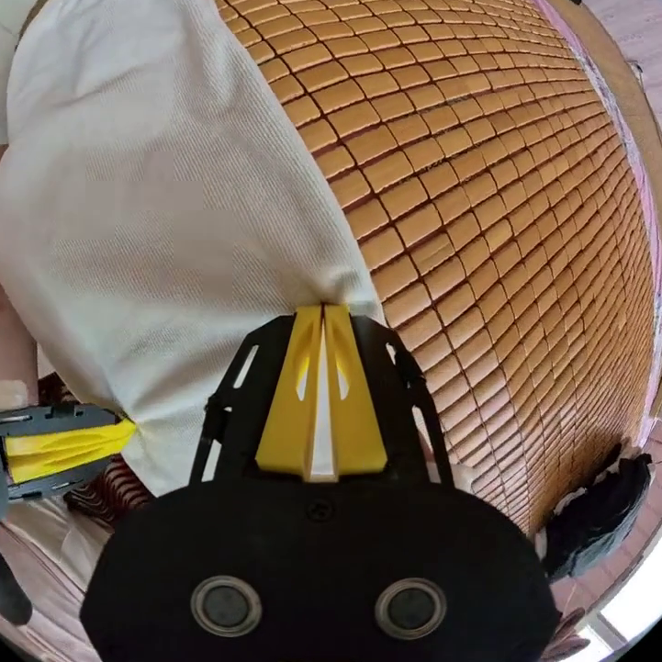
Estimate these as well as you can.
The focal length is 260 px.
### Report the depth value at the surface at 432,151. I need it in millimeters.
about 175 millimetres

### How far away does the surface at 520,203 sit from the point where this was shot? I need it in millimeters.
about 200 millimetres

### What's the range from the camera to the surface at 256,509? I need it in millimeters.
about 47 millimetres

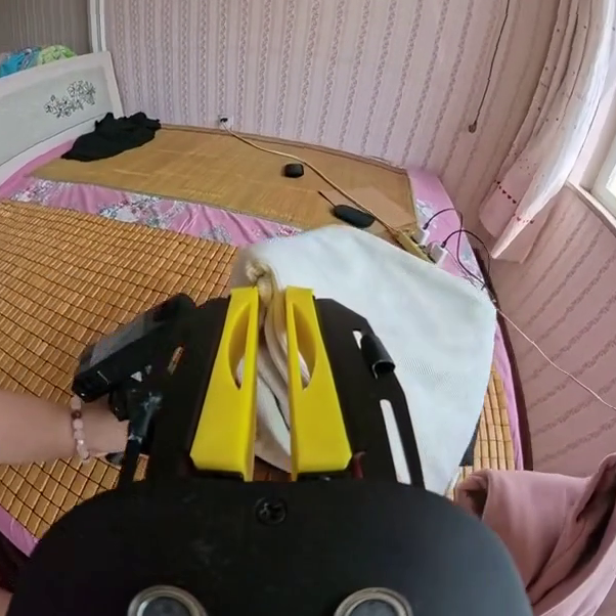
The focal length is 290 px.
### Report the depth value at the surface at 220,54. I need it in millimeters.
about 1214 millimetres

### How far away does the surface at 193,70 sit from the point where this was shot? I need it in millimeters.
about 1286 millimetres

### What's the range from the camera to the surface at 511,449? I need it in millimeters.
about 521 millimetres

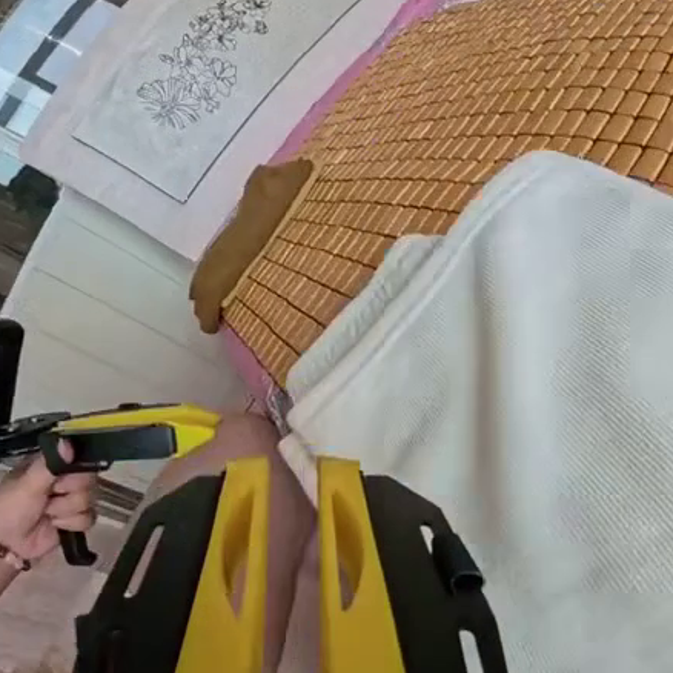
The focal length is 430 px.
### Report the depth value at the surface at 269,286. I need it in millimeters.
about 659 millimetres

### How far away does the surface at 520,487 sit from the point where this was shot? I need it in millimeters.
about 200 millimetres

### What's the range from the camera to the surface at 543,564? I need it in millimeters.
about 174 millimetres

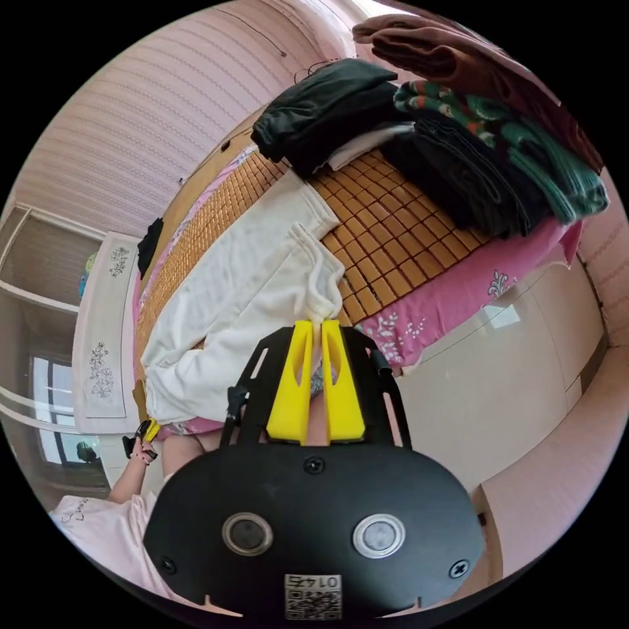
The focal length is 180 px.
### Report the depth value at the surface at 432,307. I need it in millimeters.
about 221 millimetres

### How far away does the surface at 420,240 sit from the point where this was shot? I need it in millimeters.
about 227 millimetres

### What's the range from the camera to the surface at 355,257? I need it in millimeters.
about 275 millimetres

